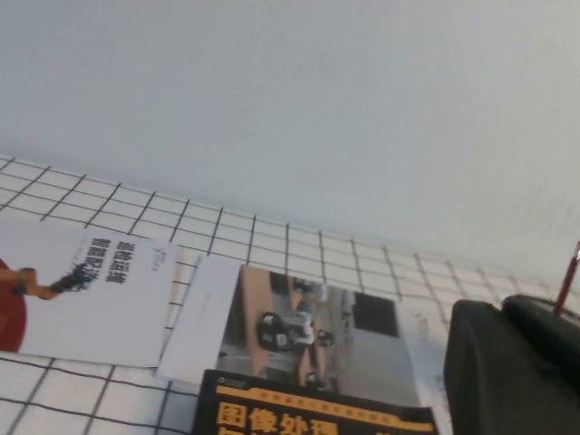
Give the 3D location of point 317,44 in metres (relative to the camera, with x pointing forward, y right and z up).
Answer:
(0.702, 0.042, 0.229)

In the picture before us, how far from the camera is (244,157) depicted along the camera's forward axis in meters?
0.782

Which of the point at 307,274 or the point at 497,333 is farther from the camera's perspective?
the point at 307,274

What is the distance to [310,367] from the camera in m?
0.531

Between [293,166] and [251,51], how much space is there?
16.7 cm

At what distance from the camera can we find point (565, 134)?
73.0 centimetres

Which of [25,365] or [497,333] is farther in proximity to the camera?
[25,365]

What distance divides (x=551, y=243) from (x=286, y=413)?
0.550 metres

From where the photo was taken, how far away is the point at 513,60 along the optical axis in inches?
27.39

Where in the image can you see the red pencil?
(568, 276)

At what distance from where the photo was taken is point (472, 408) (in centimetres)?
9.7

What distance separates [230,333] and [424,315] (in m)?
0.252

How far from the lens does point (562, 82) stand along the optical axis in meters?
0.702

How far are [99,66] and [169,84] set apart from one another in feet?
0.311

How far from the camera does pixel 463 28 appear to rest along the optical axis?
0.683 m

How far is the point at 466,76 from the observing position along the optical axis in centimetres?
70.9

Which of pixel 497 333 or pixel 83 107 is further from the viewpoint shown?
pixel 83 107

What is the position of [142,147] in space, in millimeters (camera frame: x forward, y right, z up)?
(784, -202, 110)
